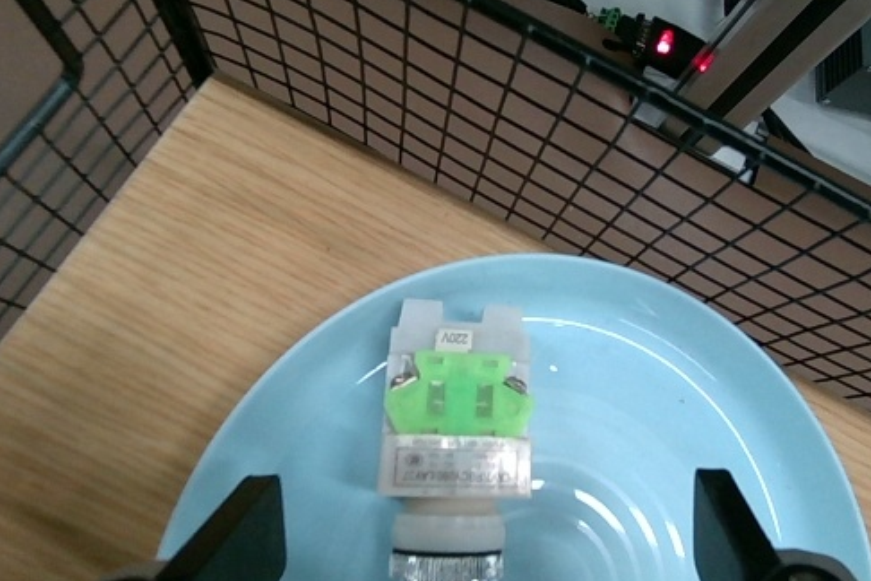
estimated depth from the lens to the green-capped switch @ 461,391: 0.171 metres.
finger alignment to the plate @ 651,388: 0.044 metres to the right, then 0.010 metres up.
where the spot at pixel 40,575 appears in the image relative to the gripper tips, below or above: Below.
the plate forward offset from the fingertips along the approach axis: 0.043 metres.
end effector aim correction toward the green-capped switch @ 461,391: 0.008 metres to the left, then 0.020 metres up.
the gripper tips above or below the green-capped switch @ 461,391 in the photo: Below.
